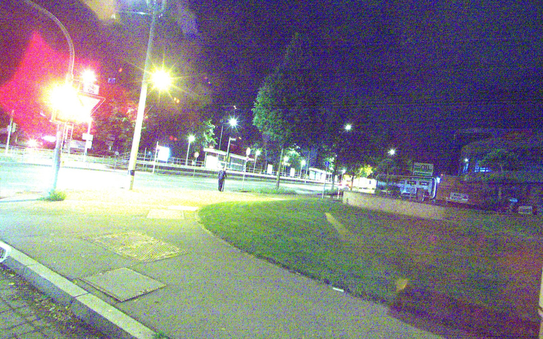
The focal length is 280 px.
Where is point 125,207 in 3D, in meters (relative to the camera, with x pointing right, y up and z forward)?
(-4.45, -0.87, 8.43)

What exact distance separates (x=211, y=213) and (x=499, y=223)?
350 inches

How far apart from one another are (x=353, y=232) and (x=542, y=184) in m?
58.8

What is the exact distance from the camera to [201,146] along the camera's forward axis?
6043cm

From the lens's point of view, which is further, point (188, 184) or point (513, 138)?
point (513, 138)

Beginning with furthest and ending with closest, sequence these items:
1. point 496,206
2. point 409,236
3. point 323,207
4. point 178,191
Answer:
point 178,191 → point 496,206 → point 323,207 → point 409,236

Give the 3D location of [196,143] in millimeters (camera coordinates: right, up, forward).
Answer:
(-15689, 6549, 57129)

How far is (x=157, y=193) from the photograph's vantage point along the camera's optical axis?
13.5 m

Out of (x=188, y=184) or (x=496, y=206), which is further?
(x=188, y=184)

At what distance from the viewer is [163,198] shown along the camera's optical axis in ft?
36.8

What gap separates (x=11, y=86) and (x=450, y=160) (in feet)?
250

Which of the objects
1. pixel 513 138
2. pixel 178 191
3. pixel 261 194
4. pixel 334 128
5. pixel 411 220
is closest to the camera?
pixel 411 220

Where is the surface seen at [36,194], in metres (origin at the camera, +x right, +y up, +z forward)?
(-8.01, -0.56, 9.47)

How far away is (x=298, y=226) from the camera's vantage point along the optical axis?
6.36m

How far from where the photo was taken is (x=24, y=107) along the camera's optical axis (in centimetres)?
4172

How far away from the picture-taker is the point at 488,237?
19.9ft

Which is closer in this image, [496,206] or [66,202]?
[66,202]

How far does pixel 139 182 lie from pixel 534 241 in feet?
64.9

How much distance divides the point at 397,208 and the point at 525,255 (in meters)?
2.80

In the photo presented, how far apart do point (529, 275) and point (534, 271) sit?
248mm

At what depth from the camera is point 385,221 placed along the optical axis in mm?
6498

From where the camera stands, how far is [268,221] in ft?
22.3

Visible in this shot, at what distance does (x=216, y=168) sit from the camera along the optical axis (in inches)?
1992
